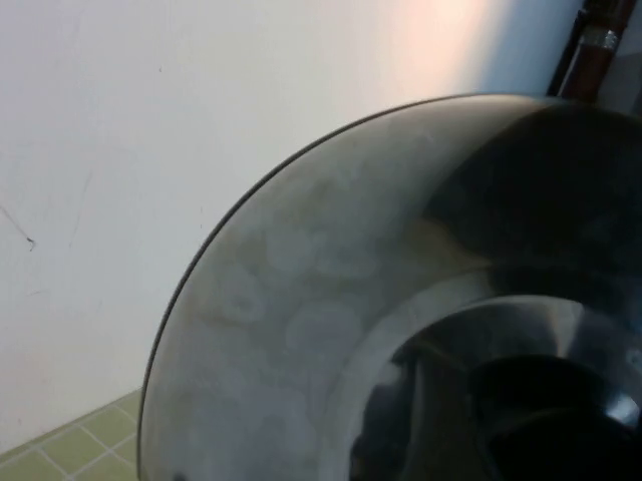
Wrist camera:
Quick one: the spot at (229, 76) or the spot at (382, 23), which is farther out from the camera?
spot at (382, 23)
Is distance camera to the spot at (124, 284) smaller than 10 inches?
no
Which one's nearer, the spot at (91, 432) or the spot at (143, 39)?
spot at (143, 39)
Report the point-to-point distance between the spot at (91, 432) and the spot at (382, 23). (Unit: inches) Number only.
21.9
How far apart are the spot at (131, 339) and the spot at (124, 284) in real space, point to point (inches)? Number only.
2.9
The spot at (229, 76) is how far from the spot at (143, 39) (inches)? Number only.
4.2
